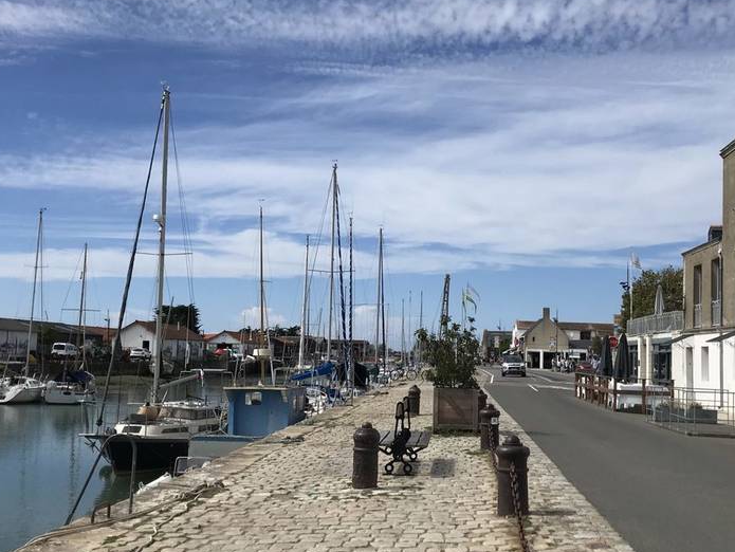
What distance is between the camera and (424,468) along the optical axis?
41.9 feet

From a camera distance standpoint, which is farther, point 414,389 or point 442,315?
point 414,389

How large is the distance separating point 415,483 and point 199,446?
16.0 m

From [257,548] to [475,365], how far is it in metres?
12.0

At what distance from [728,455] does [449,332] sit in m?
6.52

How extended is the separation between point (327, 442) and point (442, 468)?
4.78m

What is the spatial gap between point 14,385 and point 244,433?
36.1 meters

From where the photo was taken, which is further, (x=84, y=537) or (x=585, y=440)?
(x=585, y=440)

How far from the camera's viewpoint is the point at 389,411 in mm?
26584

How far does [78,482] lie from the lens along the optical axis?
1055 inches

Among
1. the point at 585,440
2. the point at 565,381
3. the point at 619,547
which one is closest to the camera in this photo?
the point at 619,547

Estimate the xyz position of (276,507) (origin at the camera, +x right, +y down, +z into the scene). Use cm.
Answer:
(-103, 263, 971)

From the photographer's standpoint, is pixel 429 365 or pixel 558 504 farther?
pixel 429 365

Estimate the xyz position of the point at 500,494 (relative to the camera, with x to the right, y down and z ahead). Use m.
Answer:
(1.43, 2.35, 9.02)

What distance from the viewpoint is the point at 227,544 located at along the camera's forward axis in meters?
7.87

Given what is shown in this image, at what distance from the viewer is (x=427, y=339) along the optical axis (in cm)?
1919

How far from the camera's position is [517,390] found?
42.4 metres

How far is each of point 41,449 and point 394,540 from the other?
31730mm

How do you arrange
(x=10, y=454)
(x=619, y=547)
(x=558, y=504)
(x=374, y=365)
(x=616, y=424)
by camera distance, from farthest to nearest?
1. (x=374, y=365)
2. (x=10, y=454)
3. (x=616, y=424)
4. (x=558, y=504)
5. (x=619, y=547)

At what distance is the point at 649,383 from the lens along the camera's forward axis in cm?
3276

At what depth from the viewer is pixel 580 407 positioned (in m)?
29.3

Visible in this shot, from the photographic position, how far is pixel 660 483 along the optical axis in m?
11.5

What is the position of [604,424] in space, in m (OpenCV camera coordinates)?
(6.23, 3.91, 21.92)
